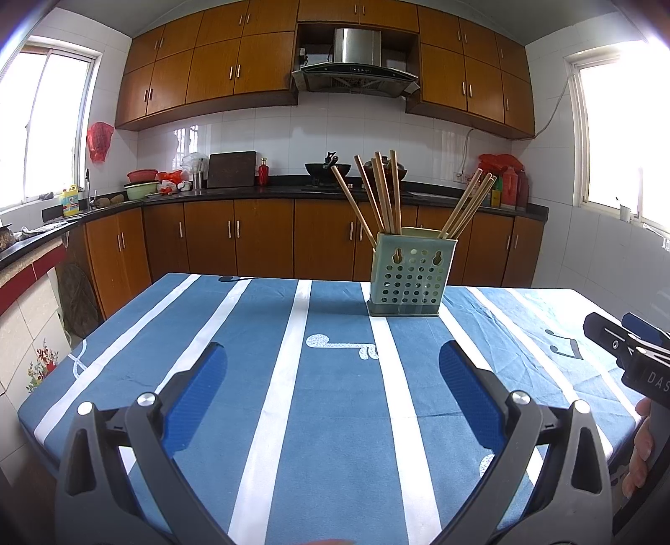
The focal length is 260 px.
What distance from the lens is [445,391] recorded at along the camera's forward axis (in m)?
0.260

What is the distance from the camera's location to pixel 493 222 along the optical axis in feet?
4.968

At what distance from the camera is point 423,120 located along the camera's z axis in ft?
5.832

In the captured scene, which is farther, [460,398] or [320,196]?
[320,196]

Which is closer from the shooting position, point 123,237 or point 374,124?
point 123,237

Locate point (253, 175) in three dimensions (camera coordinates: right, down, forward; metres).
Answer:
(-0.634, -0.771, 1.853)

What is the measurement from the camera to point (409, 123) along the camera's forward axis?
179.3 cm

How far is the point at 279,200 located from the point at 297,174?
592mm

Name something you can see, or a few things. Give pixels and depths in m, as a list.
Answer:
- long wooden chopsticks (379, 193): 0.329 m

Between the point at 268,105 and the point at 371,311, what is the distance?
1963 mm

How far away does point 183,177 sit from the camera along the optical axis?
181.2 cm

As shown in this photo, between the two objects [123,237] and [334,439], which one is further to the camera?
[123,237]

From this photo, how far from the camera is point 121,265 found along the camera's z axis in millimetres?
1242

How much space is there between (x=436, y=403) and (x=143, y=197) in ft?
7.603

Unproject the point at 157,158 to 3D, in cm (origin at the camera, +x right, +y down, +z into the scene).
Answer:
(-164.4, -107.3, 180.4)

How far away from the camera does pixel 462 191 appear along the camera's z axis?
197.3cm

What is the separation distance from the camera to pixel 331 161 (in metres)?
1.437

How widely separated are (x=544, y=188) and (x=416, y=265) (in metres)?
2.021
